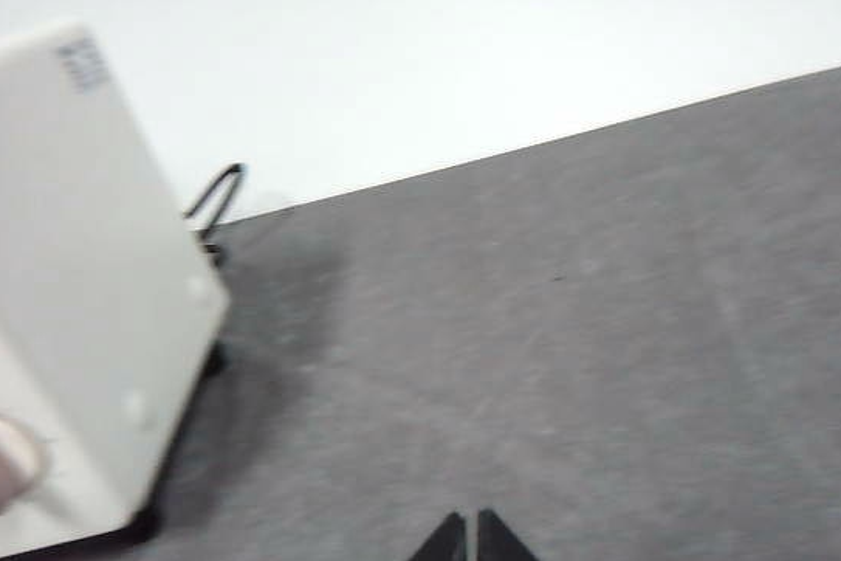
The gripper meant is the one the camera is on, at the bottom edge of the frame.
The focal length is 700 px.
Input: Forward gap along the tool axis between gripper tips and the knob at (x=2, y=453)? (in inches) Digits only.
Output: 5.1
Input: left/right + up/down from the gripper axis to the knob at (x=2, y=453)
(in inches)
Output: left: 6.9 / down: 2.1
